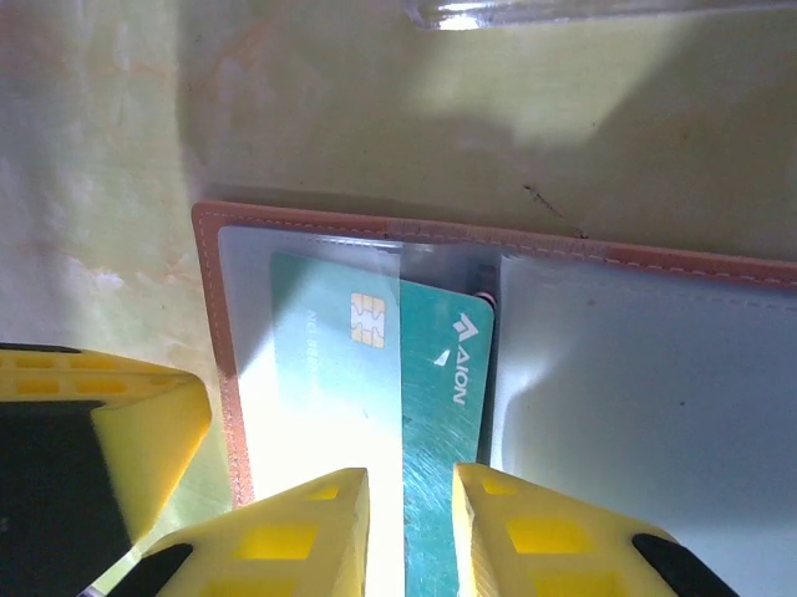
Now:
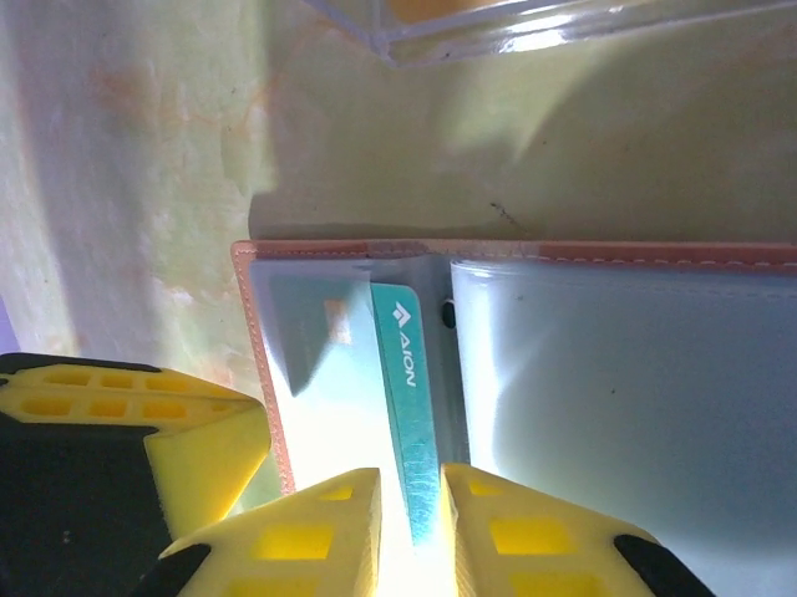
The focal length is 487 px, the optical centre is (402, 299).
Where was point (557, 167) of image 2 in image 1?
[606, 151]
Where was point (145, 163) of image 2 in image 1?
[62, 118]
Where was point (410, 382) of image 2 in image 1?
moved
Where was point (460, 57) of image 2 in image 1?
[503, 24]
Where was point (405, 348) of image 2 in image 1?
moved
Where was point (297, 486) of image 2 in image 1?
[255, 491]
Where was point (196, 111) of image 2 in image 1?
[142, 60]
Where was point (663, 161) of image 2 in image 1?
[725, 151]
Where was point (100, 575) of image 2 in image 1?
moved
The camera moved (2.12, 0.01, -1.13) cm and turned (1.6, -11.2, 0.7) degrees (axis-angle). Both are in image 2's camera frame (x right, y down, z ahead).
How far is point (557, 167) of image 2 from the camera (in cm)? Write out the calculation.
In image 1: (606, 151)
Lens distortion: small
With the camera's turn undone = (606, 151) rotated by (-1.6, 11.2, -0.7) degrees = (725, 147)
Parallax in x = 725 - 557 = 168 px
Pixels from centre = 725 - 402 = 323 px
Depth = (focal length * move right - pixels from centre * move ahead) / parallax = (487 * 2.12 - 323 * (-1.13)) / 168 = (1032.44 - (-364.99)) / 168 = 1397.43 / 168 = 8.3 cm
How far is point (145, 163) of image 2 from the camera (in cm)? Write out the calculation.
In image 1: (62, 118)
Lens distortion: small
With the camera's turn undone = (62, 118) rotated by (-1.6, 11.2, -0.7) degrees = (189, 154)
Parallax in x = 189 - 145 = 44 px
Pixels from centre = 189 - 402 = -213 px
Depth = (focal length * move right - pixels from centre * move ahead) / parallax = (487 * 2.12 - (-213) * (-1.13)) / 44 = (1032.44 - 240.69) / 44 = 791.75 / 44 = 18.0 cm
